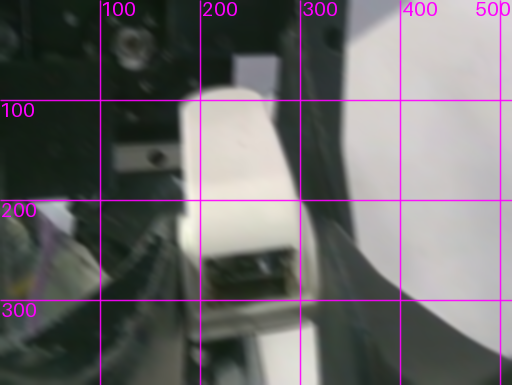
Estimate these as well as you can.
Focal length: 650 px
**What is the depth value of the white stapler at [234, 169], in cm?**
13.4

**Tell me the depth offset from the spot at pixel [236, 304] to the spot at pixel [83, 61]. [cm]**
8.1

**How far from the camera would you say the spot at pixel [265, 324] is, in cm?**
13.0

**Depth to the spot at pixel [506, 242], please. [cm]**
43.4

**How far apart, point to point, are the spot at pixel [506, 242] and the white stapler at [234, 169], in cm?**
34.9

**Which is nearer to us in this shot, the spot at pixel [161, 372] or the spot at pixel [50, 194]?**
spot at pixel [161, 372]

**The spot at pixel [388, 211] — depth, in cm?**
51.8

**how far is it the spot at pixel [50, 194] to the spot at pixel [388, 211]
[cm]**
34.4

